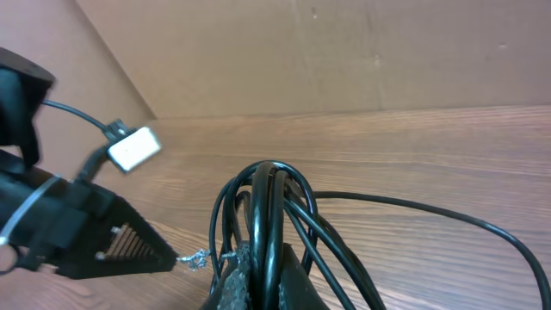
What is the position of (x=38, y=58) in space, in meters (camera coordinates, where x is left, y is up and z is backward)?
(0.672, 0.273, -0.793)

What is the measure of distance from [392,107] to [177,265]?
524 mm

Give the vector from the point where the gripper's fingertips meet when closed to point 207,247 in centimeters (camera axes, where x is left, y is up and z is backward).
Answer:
(11.5, -13.2, -39.9)

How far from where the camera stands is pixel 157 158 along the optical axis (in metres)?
0.817

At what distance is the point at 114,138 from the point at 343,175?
1.241ft

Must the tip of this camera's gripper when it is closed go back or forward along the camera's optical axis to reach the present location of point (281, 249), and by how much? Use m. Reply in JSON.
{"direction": "back", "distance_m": 0.018}

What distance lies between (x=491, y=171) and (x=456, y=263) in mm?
161

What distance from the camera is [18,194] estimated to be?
0.199 meters

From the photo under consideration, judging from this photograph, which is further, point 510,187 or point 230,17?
point 230,17

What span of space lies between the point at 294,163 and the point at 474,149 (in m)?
0.311

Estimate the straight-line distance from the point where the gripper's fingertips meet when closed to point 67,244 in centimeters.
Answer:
17.9

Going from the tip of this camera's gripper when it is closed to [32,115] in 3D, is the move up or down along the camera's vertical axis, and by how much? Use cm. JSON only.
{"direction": "up", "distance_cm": 6.2}

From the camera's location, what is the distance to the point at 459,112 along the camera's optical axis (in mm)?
518

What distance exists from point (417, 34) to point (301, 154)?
303 millimetres

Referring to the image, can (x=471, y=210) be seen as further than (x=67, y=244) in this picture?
Yes

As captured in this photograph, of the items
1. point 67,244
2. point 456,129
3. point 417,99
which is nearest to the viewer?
point 67,244

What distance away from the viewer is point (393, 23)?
0.487 meters

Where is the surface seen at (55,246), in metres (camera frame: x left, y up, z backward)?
(0.150, -0.064, -0.191)

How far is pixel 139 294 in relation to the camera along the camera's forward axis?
1.550 ft

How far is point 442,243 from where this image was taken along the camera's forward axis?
357 millimetres

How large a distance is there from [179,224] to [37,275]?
0.354 metres

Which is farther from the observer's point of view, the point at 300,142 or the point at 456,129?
the point at 300,142

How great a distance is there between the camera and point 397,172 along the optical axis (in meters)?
0.466

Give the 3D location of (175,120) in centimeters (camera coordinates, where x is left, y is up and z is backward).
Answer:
(34.3, 11.4, -97.9)

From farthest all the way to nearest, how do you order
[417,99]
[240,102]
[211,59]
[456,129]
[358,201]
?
[240,102] > [211,59] > [417,99] > [456,129] > [358,201]

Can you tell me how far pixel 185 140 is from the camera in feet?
2.733

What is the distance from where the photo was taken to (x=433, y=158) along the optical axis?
0.462 meters
